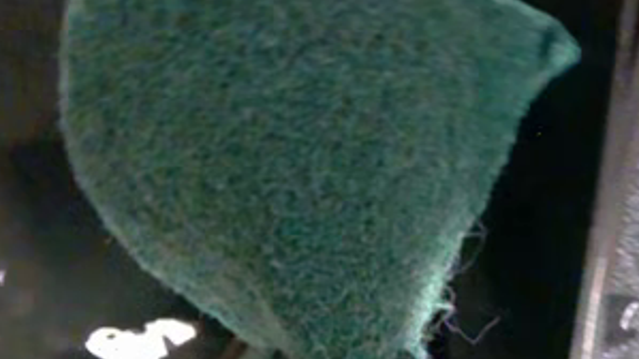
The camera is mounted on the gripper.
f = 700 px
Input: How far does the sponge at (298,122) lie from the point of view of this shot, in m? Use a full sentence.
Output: The depth of the sponge at (298,122) is 0.089 metres.
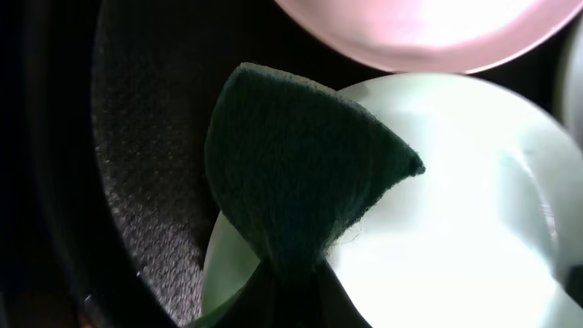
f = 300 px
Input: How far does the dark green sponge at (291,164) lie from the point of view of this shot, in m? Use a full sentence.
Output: The depth of the dark green sponge at (291,164) is 0.085 metres.
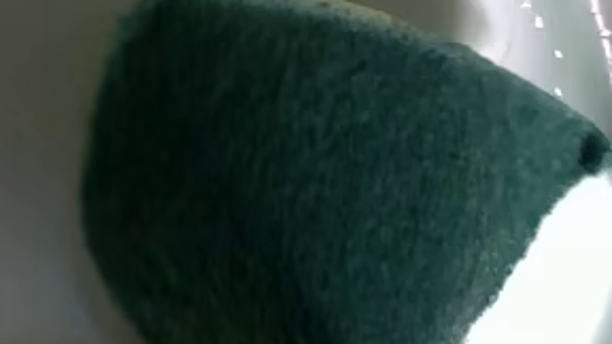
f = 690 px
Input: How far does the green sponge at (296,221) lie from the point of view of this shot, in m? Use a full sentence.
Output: The depth of the green sponge at (296,221) is 0.094 metres.
